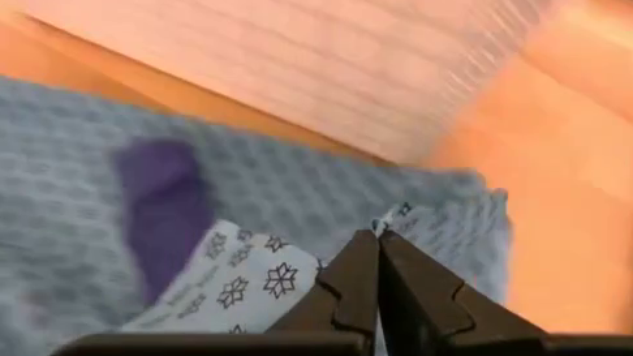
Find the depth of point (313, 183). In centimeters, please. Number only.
26.7
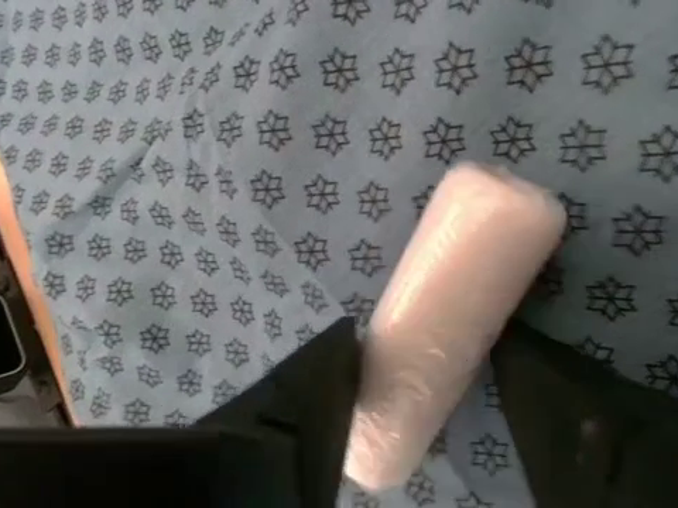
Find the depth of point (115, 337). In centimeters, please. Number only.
16.8
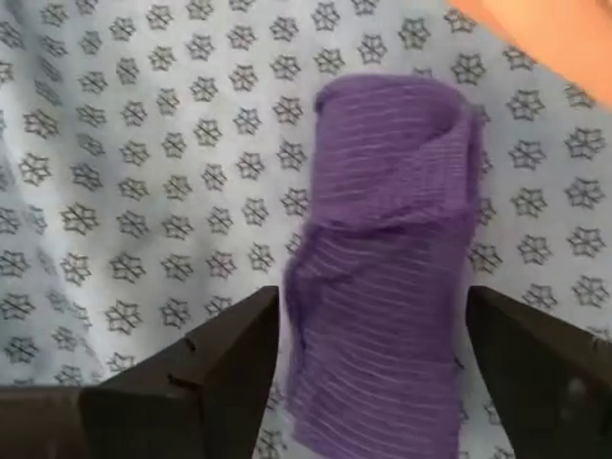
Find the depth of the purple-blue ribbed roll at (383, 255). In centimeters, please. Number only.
10.7
